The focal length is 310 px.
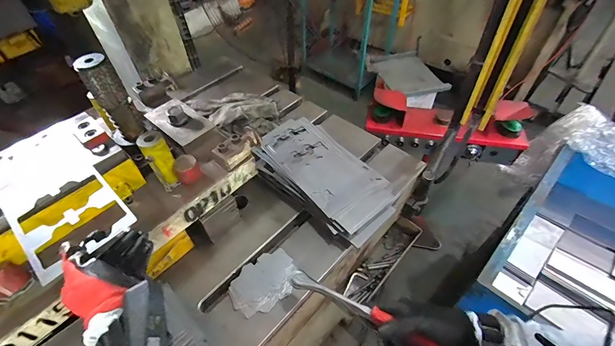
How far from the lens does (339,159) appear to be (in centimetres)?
67.6

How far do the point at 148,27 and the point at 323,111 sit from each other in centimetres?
57.2

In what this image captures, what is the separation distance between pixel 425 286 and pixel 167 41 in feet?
5.312

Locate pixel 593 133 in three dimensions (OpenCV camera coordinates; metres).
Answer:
(1.089, -0.151, 1.211)

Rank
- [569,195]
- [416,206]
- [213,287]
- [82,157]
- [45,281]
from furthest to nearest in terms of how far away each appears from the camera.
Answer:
[569,195]
[416,206]
[213,287]
[82,157]
[45,281]

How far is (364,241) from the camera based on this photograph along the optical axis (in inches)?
25.08

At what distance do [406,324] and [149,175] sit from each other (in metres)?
0.483

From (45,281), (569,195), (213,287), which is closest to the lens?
(45,281)

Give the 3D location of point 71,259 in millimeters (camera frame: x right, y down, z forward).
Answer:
(-272, 99, 352)

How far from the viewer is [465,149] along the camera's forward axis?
3.938ft

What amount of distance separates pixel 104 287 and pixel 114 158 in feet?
0.812

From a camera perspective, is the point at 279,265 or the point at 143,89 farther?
the point at 143,89

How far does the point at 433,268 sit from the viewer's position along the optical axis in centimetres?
170.1

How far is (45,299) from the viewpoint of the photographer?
1.408 feet

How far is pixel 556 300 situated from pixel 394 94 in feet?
3.124

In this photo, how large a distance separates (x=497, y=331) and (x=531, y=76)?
8.602 ft

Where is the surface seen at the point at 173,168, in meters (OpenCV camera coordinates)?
(-0.234, -0.007, 0.534)

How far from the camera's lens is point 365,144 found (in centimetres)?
79.2

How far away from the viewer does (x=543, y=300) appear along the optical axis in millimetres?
1161

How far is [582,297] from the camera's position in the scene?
1.137 m

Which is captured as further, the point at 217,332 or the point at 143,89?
the point at 143,89

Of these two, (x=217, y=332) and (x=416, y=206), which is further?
(x=416, y=206)

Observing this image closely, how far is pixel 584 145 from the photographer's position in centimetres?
121.5
